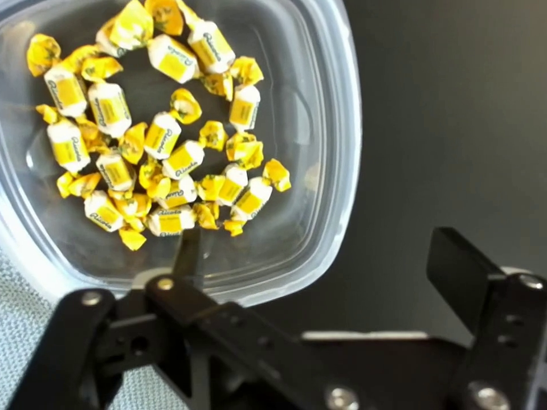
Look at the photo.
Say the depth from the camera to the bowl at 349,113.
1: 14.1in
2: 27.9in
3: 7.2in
3
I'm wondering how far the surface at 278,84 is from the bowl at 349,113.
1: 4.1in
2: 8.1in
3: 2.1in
3
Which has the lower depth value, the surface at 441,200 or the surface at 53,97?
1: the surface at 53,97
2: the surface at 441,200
1
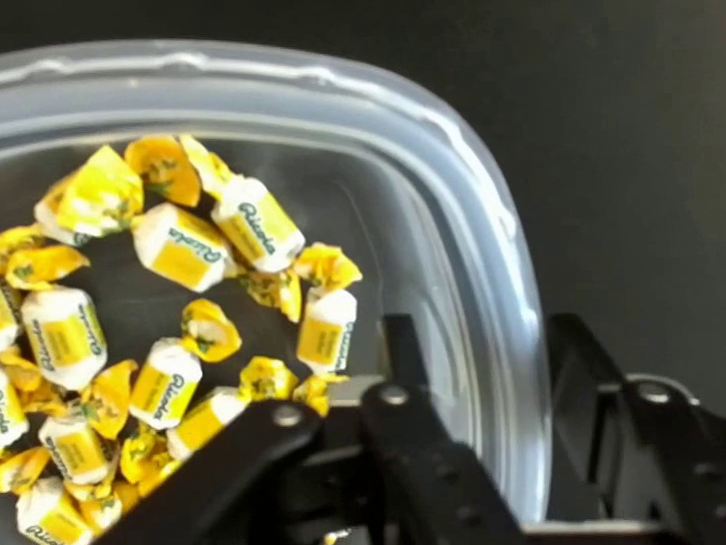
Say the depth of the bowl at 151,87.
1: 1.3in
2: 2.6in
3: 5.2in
3
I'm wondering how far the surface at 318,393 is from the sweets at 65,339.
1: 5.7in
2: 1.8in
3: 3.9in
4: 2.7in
4
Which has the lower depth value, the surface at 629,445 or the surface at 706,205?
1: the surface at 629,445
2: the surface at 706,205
1
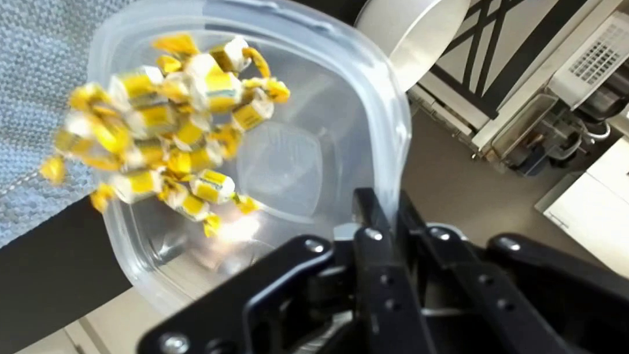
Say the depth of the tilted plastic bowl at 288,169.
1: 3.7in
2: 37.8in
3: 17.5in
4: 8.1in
4
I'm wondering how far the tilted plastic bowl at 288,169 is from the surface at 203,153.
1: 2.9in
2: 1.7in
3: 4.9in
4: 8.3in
2
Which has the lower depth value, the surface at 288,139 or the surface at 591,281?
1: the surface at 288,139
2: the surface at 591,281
2
